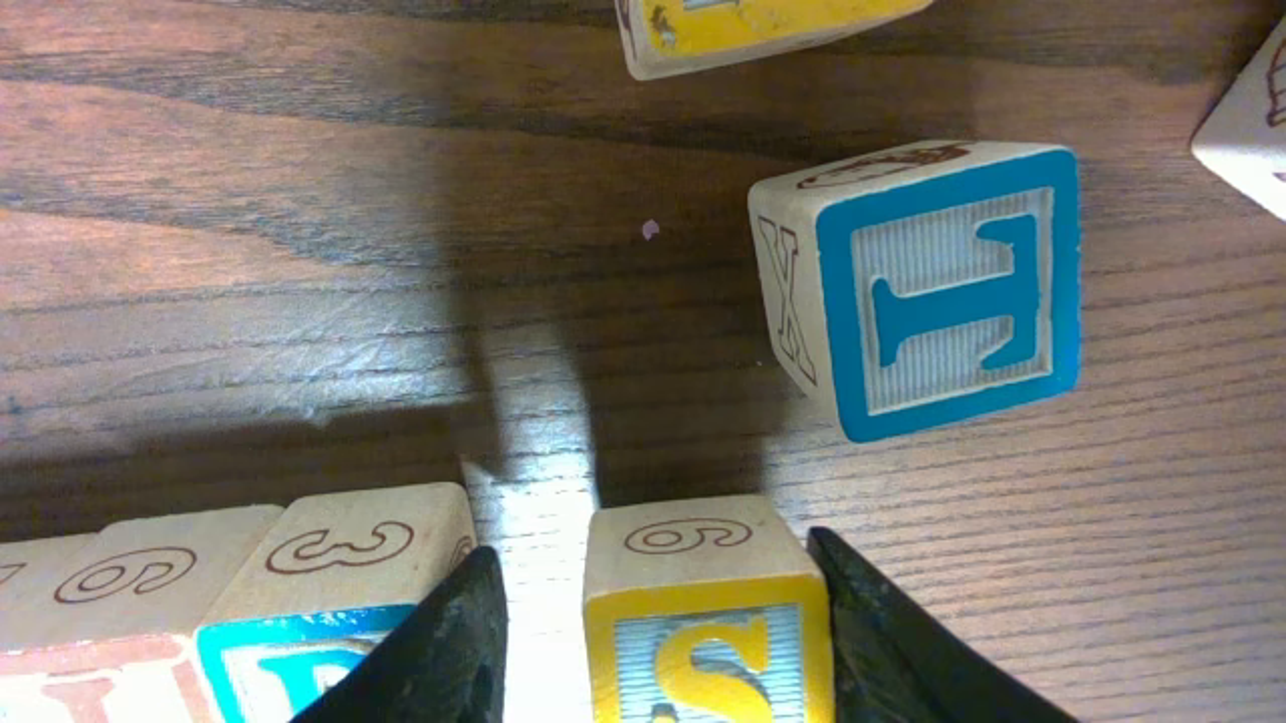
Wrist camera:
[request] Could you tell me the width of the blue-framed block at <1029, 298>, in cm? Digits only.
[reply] 3.0
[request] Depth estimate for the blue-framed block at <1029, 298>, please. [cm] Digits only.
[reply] 7.4
